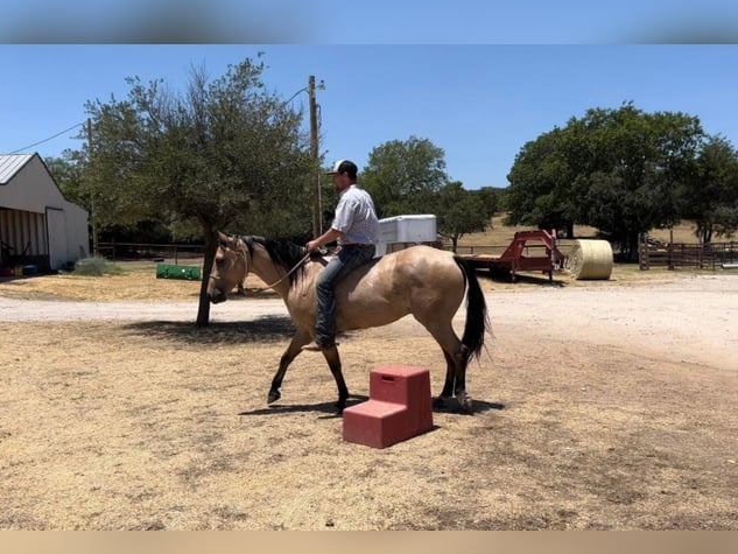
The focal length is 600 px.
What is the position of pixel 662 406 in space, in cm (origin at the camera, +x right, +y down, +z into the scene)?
(315, 139, 638)

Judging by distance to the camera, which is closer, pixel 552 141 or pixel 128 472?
pixel 128 472

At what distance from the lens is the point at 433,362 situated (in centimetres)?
913

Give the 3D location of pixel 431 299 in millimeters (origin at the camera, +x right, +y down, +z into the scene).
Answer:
(632, 222, 6031)

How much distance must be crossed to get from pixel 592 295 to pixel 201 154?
13.1 m

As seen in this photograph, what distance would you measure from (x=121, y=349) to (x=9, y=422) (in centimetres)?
477

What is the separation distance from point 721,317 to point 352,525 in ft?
42.0

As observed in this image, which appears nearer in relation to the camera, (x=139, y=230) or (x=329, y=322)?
(x=329, y=322)

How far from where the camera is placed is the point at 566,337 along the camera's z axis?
37.5ft

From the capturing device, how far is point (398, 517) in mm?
3626

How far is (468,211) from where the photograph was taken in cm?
4568

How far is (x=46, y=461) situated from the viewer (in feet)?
16.2

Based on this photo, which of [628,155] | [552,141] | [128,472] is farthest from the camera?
[552,141]

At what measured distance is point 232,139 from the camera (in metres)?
12.5

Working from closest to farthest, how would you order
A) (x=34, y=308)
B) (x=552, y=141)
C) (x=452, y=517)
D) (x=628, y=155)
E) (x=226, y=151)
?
(x=452, y=517)
(x=226, y=151)
(x=34, y=308)
(x=628, y=155)
(x=552, y=141)

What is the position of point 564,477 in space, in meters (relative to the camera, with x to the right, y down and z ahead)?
(1.40, 1.44, 4.27)

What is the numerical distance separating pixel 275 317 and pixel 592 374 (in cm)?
936

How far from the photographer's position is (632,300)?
58.0ft

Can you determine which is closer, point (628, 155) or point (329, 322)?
point (329, 322)

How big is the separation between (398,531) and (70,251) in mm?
32415

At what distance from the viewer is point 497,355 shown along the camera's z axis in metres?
9.65

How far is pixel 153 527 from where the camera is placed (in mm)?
3611

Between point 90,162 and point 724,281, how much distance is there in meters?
22.8
